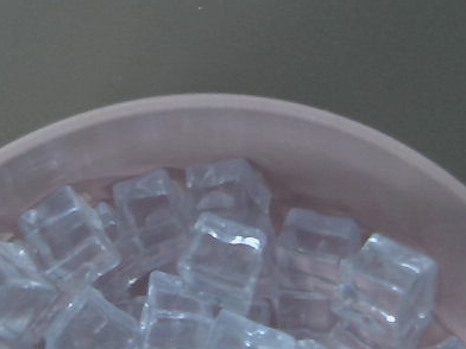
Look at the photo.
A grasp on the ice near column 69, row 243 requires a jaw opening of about 23 mm.
